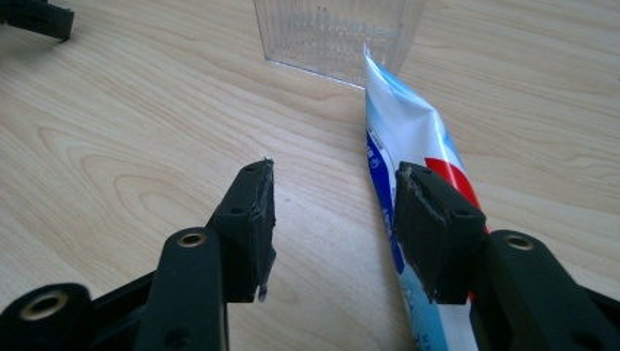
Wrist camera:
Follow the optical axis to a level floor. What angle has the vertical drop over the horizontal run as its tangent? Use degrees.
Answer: Around 55 deg.
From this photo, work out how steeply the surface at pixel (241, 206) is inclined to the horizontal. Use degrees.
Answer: Around 31 deg.
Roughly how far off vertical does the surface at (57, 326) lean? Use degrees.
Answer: Around 58 deg.
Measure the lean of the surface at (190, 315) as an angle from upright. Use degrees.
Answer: Around 58 deg.
